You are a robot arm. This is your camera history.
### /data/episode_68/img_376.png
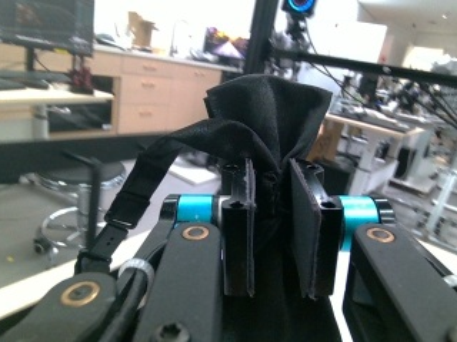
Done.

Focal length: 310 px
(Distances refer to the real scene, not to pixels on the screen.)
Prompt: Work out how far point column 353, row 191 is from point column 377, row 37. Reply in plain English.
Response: That's roughly 2.42 metres.

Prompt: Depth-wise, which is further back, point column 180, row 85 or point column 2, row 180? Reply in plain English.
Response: Point column 180, row 85 sits farther back.

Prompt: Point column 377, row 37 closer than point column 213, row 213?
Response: No

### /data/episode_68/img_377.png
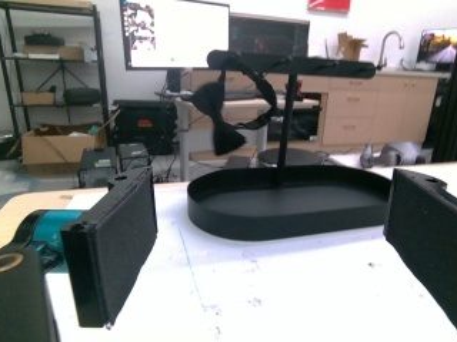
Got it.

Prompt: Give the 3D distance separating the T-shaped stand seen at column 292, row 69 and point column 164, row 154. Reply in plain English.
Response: Close to 2.65 metres.

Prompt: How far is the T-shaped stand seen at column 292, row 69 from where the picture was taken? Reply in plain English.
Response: About 0.41 metres from the camera.

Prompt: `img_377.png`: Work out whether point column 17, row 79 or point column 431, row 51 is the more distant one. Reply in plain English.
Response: I'd go with point column 431, row 51.

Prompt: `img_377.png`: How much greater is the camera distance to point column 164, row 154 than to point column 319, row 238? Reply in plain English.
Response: The gap is 2.63 metres.

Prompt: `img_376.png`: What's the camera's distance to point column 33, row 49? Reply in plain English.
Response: About 1.66 metres.

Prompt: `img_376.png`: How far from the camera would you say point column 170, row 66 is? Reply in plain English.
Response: The depth is 3.07 metres.

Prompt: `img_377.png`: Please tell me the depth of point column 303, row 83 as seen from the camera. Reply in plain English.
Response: It's 2.81 metres away.

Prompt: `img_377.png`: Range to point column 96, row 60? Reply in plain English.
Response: Point column 96, row 60 sits about 2.71 metres away.

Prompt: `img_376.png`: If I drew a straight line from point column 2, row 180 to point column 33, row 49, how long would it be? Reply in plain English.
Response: Close to 1.82 metres.

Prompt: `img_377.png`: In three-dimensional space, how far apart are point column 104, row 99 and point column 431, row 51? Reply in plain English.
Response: About 3.46 metres.

